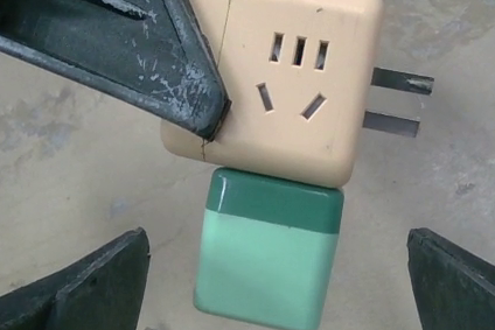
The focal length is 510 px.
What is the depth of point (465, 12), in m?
0.344
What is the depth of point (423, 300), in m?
0.129
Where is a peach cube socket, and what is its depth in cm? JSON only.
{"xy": [283, 86], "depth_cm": 13.9}
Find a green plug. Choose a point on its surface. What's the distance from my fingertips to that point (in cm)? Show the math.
Where the fingertips would meet: pixel (278, 236), depth ≈ 14.8 cm
Green plug: pixel (265, 251), depth ≈ 14.5 cm
Forward = object depth - fingertip depth = 14.5 - 14.8 = -0.3 cm
Right of the fingertips ≈ -0.4 cm
Down from the fingertips ≈ 0.4 cm
Total distance = sqrt(forward^2 + right^2 + down^2) = sqrt((-0.3)^2 + (-0.4)^2 + 0.4^2) = 0.6 cm
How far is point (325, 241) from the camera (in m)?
0.145
